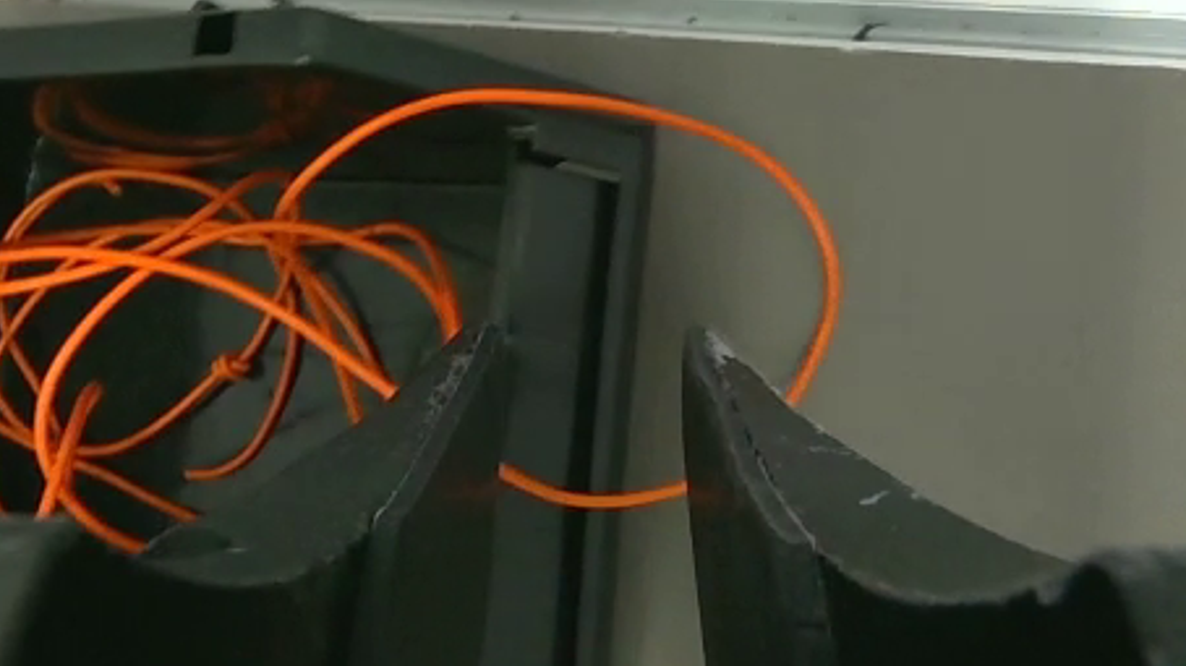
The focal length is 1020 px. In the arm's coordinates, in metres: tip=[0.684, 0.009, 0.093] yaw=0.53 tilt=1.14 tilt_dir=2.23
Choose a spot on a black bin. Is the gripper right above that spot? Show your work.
Black bin: pixel (568, 299)
Going straight down, the gripper lands at: (634, 371)
Gap right in the picture ~ -0.010 m
Gap up in the picture ~ 0.012 m
Picture right, in the arm's axes = (cos(yaw), sin(yaw)) = (cos(0.53), sin(0.53)) = (0.863, 0.506)
Picture up, in the arm's axes = (-sin(yaw), cos(yaw)) = (-0.506, 0.863)
Move = gap right * picture right + gap up * picture up = -0.010 * (0.863, 0.506) + 0.012 * (-0.506, 0.863) = (-0.015, 0.005) m
New position = tip + move = (0.684, 0.009) + (-0.015, 0.005) = (0.669, 0.014) m
Distance to move = sqrt((-0.015)**2 + 0.005**2) = 0.016 m
Lined up (within 0.02 m)? 0.016 < 0.02, so yes
